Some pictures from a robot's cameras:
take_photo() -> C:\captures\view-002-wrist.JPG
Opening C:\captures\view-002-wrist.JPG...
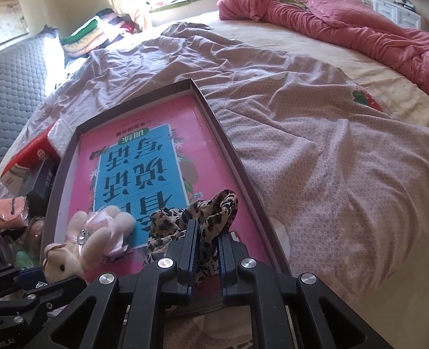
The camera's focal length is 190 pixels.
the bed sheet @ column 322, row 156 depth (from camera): 18 centimeters
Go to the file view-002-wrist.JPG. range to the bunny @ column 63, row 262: 10 centimeters
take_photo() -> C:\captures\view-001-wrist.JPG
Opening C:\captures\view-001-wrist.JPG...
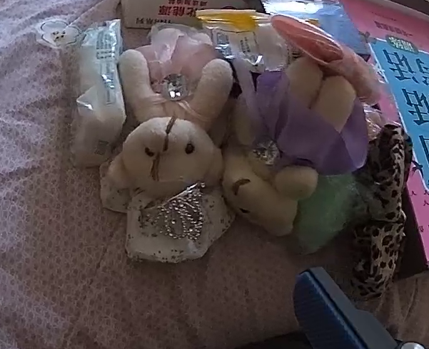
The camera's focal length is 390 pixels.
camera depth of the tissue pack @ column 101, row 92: 19 centimeters
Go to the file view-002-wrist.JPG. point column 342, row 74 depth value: 25 centimeters
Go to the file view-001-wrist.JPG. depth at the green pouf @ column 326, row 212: 22 centimeters
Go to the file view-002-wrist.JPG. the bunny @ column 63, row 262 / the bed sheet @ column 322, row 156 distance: 26 centimeters
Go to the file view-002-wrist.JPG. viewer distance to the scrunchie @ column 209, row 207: 13 centimeters
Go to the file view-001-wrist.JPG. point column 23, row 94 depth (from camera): 23 centimeters
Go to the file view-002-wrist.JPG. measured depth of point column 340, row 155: 17 centimeters
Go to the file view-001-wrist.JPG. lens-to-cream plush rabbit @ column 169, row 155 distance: 18 centimeters
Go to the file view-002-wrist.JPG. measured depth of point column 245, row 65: 36 centimeters
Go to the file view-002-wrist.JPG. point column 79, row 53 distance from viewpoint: 122 centimeters
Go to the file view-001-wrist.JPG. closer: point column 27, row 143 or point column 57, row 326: Point column 57, row 326
